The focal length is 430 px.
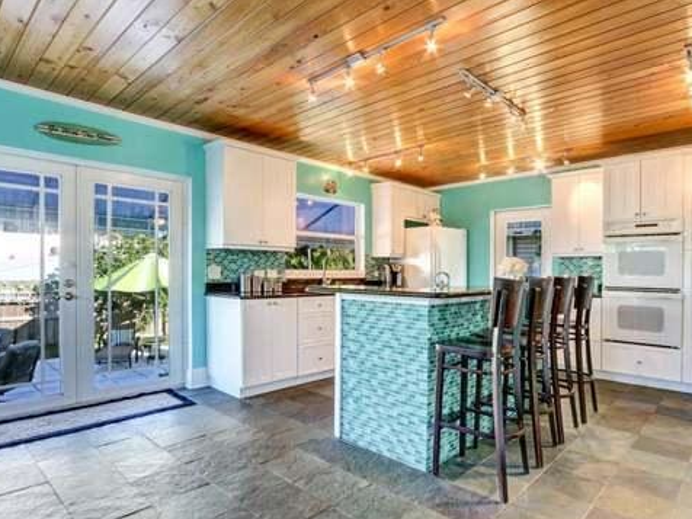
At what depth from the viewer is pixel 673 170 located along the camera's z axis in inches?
172

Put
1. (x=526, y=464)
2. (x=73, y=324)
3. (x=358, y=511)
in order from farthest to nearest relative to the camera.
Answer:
(x=73, y=324) > (x=526, y=464) > (x=358, y=511)

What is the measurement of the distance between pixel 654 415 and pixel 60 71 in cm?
525

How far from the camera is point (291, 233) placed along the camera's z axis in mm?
4782

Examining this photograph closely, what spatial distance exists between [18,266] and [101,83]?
1.57 meters

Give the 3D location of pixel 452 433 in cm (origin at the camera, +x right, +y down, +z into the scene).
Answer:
(68, 112, 274)

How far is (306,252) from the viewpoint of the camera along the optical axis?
17.7 feet

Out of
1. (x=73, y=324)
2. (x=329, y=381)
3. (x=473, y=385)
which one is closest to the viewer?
(x=473, y=385)

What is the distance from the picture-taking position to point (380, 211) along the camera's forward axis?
606 cm

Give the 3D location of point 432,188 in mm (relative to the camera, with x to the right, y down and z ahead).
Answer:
(1353, -1107, 6869)

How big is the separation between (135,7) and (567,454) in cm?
364

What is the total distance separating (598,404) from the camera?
3825 mm

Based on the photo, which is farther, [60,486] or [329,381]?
[329,381]

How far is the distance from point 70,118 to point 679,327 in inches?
229

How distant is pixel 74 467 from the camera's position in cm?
253

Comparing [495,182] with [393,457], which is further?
[495,182]

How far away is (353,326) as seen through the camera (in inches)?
120

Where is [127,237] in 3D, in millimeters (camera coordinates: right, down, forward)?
(-1994, -194, 3953)

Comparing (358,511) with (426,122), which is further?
(426,122)

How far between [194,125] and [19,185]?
153cm

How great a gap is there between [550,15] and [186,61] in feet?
7.27

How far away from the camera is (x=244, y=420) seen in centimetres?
338

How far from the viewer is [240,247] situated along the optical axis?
4.35 m
